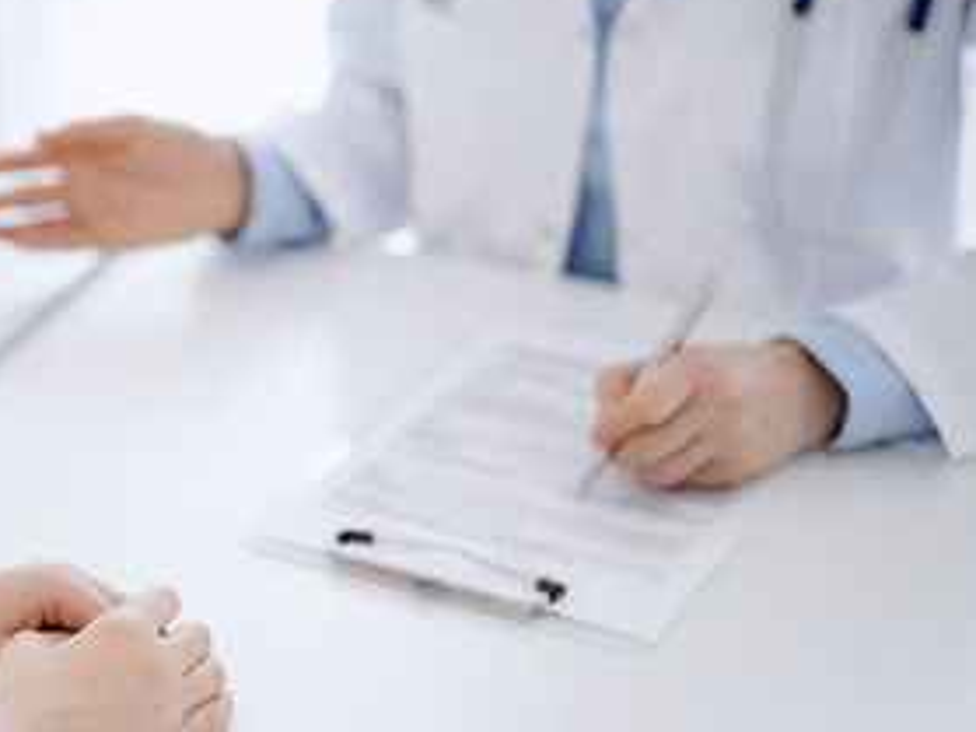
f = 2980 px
From one end to the other, the clipboard clip near (442, 586) is roughly 0.4 feet.
Lengthwise, the pen near (669, 344) comes in at around 0.5 feet.
The distance of the pen near (669, 344) from the white document near (519, 488) is about 0.4 feet.
In camera coordinates, the white document near (519, 488) has a depth of 4.8 feet.
